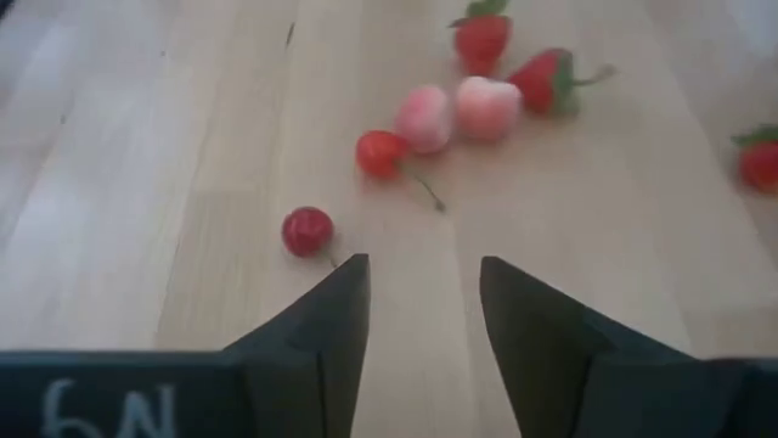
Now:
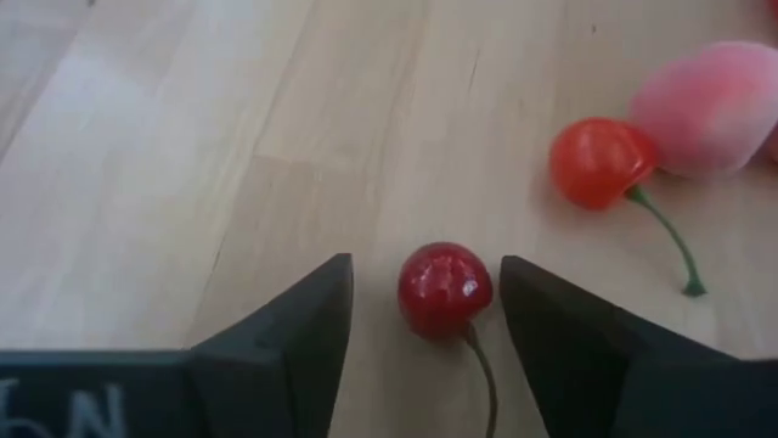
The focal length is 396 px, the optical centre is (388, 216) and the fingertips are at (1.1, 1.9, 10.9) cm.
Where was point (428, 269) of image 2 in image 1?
[295, 220]
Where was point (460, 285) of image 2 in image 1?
[314, 225]
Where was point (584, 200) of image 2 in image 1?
[377, 174]
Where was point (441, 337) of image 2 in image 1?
[307, 254]
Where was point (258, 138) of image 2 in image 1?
[192, 179]
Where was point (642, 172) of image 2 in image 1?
[400, 154]
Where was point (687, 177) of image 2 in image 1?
[424, 153]
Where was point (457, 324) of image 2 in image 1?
[314, 245]
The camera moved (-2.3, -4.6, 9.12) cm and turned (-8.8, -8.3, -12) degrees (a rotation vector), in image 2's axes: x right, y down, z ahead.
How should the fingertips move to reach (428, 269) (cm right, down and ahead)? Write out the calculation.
Match in image 1: (295, 220)
Lens distortion: small
Without the rotation = (295, 220) rotated by (8.8, 8.3, 12) degrees = (360, 146)
Shift in y = 146 - 269 = -123 px
Pixels from centre = 146 - 216 = -70 px
Depth = (focal length * move down - pixels from centre * move ahead) / shift = (396 * (-4.6) - (-70) * 9.12) / (-123) = (-1821.6 - (-638.4)) / (-123) = -1183.2 / (-123) = 9.6 cm
Right of the camera = (x - centre x) * depth / focal length = (428 - 388) * 9.6 / 396 = 1.0 cm
Down from the camera = (y - centre y) * depth / focal length = (269 - 216) * 9.6 / 396 = 1.3 cm
From the fingertips = (right, down, depth) - fingertips = (1.0, 1.3, 9.6) - (1.1, 1.9, 10.9) = (-0.1, -0.6, -1.3) cm
Between the fingers? yes
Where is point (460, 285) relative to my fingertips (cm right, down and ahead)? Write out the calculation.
Match in image 1: (314, 225)
Lens distortion: small
Without the rotation = (314, 225) rotated by (8.8, 8.3, 12) degrees = (378, 155)
Shift in y = 155 - 285 = -130 px
Pixels from centre = 155 - 216 = -61 px
Depth = (focal length * move down - pixels from centre * move ahead) / shift = (396 * (-4.6) - (-61) * 9.12) / (-130) = (-1821.6 - (-556.32)) / (-130) = -1265.28 / (-130) = 9.7 cm
Right of the camera = (x - centre x) * depth / focal length = (460 - 388) * 9.7 / 396 = 1.8 cm
Down from the camera = (y - centre y) * depth / focal length = (285 - 216) * 9.7 / 396 = 1.7 cm
From the fingertips = (right, down, depth) - fingertips = (1.8, 1.7, 9.7) - (1.1, 1.9, 10.9) = (0.7, -0.2, -1.2) cm
Between the fingers? yes
